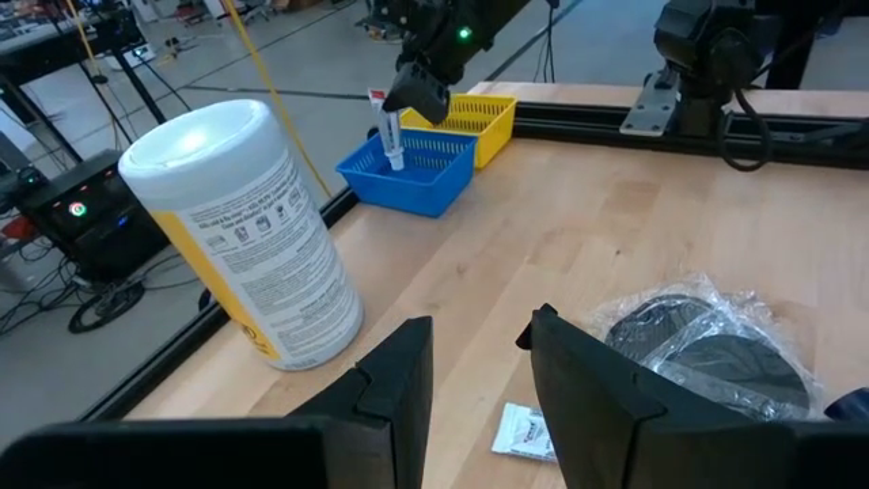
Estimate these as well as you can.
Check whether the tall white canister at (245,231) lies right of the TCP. no
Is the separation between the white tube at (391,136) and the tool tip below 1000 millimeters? yes
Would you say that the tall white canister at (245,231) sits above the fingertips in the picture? yes
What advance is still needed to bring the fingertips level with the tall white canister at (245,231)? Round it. 0.19 meters
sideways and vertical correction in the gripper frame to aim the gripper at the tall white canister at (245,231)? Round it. 0.14 meters to the left; 0.04 meters down
